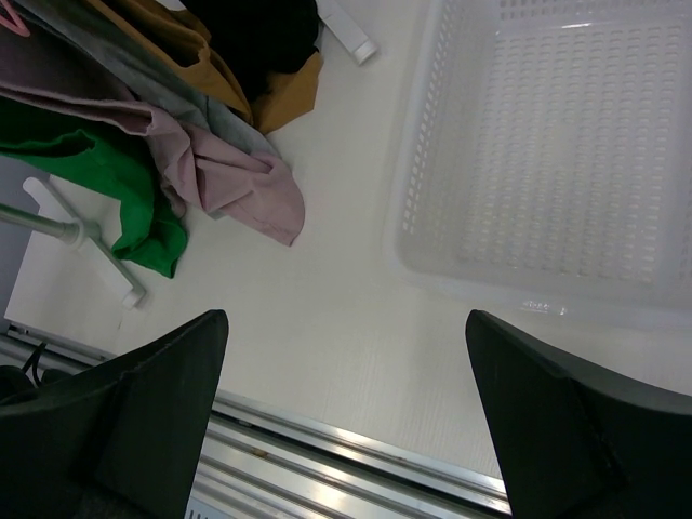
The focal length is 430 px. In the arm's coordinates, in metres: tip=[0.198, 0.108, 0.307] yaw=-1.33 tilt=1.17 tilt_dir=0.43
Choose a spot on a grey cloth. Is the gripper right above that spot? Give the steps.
Grey cloth: pixel (70, 21)
Going straight down, the gripper lands at: (470, 356)
Offset right in the picture ~ -0.275 m
Offset up in the picture ~ 0.277 m
Picture right, in the arm's axes = (cos(yaw), sin(yaw)) = (cos(-1.33), sin(-1.33)) = (0.238, -0.971)
Picture up, in the arm's axes = (-sin(yaw), cos(yaw)) = (0.971, 0.238)
Move = offset right * picture right + offset up * picture up = -0.275 * (0.238, -0.971) + 0.277 * (0.971, 0.238) = (0.204, 0.333) m
New position = tip + move = (0.198, 0.108) + (0.204, 0.333) = (0.402, 0.441) m
Length of the move = sqrt(0.204**2 + 0.333**2) = 0.391 m
Lined up (within 0.02 m)? 0.391 >= 0.02, so no
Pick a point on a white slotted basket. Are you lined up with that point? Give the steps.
White slotted basket: pixel (542, 195)
Going straight down, the gripper lands at: (470, 356)
Offset right in the picture ~ 0.082 m
Offset up in the picture ~ 0.154 m
Picture right, in the arm's axes = (cos(yaw), sin(yaw)) = (cos(-1.33), sin(-1.33)) = (0.238, -0.971)
Picture up, in the arm's axes = (-sin(yaw), cos(yaw)) = (0.971, 0.238)
Move = offset right * picture right + offset up * picture up = 0.082 * (0.238, -0.971) + 0.154 * (0.971, 0.238) = (0.169, -0.043) m
New position = tip + move = (0.198, 0.108) + (0.169, -0.043) = (0.367, 0.065) m
Length of the move = sqrt(0.169**2 + (-0.043)**2) = 0.174 m
Lined up (within 0.02 m)? 0.174 >= 0.02, so no
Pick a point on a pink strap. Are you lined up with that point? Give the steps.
Pink strap: pixel (23, 31)
Going straight down, the gripper lands at: (470, 356)
Offset right in the picture ~ -0.245 m
Offset up in the picture ~ 0.215 m
Picture right, in the arm's axes = (cos(yaw), sin(yaw)) = (cos(-1.33), sin(-1.33)) = (0.238, -0.971)
Picture up, in the arm's axes = (-sin(yaw), cos(yaw)) = (0.971, 0.238)
Move = offset right * picture right + offset up * picture up = -0.245 * (0.238, -0.971) + 0.215 * (0.971, 0.238) = (0.150, 0.289) m
New position = tip + move = (0.198, 0.108) + (0.150, 0.289) = (0.348, 0.397) m
Length of the move = sqrt(0.150**2 + 0.289**2) = 0.326 m
Lined up (within 0.02 m)? 0.326 >= 0.02, so no
